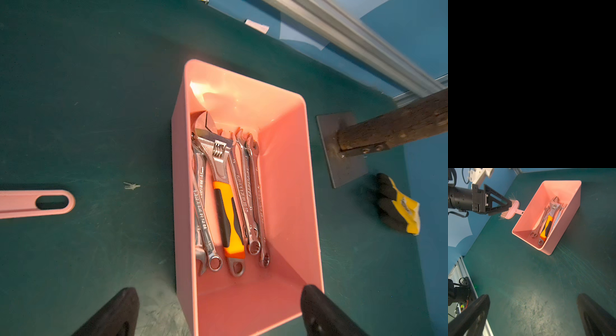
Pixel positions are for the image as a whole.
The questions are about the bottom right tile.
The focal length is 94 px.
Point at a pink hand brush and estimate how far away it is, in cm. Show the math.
Position in the image: (511, 212)
Edge pixels: (508, 219), (519, 202)
Size in the image = sqrt((519 - 508)^2 + (219 - 202)^2) = 20 px
True size ≈ 11.2 cm
Distance = focal length * true size / size in the image = 94 * 11.2 / 20 = 52.6 cm
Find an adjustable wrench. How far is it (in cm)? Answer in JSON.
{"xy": [547, 227], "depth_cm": 36.1}
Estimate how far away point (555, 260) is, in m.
0.321
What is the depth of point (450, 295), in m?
0.404
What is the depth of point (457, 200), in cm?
24.5
